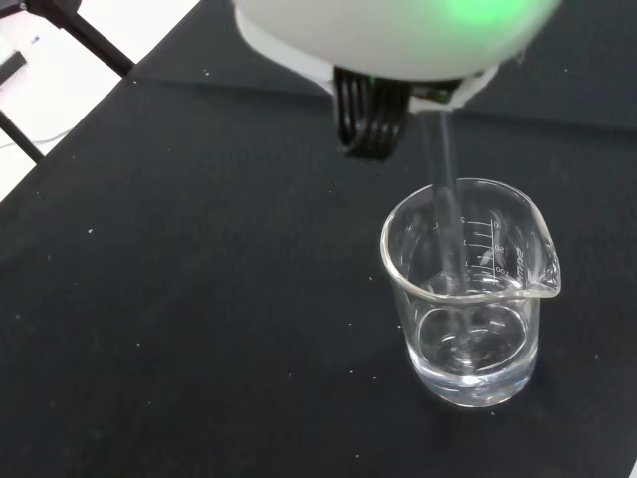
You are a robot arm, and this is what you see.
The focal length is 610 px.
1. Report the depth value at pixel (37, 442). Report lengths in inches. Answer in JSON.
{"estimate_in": 14.0}
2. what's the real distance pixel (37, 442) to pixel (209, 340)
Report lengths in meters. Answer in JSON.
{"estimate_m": 0.112}
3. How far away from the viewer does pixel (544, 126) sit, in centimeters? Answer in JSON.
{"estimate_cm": 42.4}
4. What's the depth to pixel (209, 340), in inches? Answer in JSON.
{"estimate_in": 14.7}
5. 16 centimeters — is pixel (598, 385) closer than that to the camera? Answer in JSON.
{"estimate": false}
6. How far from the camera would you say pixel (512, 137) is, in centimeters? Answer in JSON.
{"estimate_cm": 42.4}
